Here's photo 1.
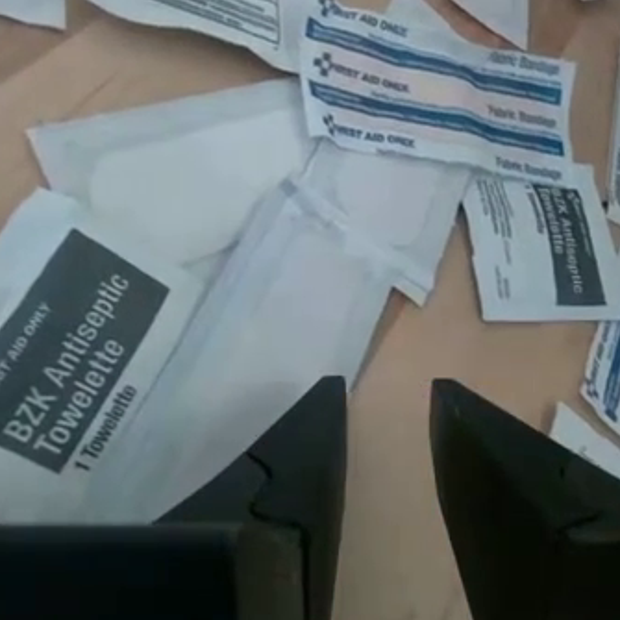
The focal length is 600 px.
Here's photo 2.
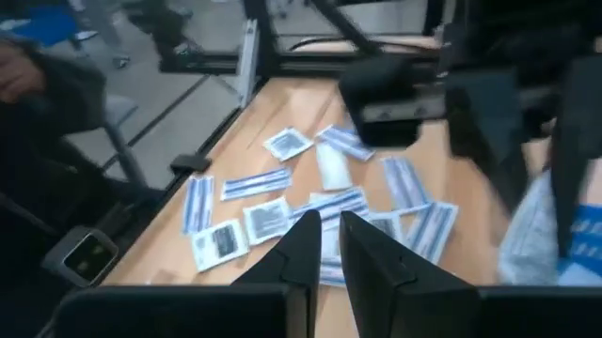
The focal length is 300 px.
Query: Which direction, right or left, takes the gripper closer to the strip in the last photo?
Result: right
